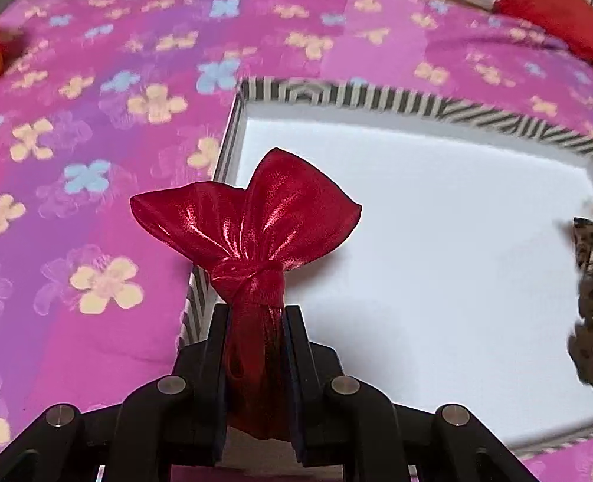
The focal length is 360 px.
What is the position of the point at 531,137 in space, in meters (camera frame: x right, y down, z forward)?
(0.197, -0.082, 0.246)

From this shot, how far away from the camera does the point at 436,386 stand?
158 millimetres

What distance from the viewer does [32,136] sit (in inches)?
9.04

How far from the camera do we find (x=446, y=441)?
6.1 cm

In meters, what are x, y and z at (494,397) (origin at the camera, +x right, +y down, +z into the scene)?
(0.104, 0.079, 0.154)

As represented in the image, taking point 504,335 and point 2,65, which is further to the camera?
point 2,65

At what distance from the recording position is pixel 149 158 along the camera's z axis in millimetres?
231

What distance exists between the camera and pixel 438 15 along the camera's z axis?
1.364 feet

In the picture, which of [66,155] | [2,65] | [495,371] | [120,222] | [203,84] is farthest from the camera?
[2,65]

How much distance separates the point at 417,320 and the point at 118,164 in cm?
21.2

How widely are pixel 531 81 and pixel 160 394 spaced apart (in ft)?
1.631

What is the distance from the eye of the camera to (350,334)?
0.558ft

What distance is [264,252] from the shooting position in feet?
0.392

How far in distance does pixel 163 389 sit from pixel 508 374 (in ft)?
0.570

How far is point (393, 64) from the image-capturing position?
12.57 inches

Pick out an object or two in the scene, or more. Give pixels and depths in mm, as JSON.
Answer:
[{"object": "shiny red bow scrunchie", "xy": [254, 229], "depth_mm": 121}, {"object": "pink flowered bedspread", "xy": [53, 200], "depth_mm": 205}, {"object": "striped tray", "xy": [377, 97], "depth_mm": 235}]

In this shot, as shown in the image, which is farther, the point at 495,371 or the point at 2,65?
the point at 2,65

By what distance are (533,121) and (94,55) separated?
0.436 metres
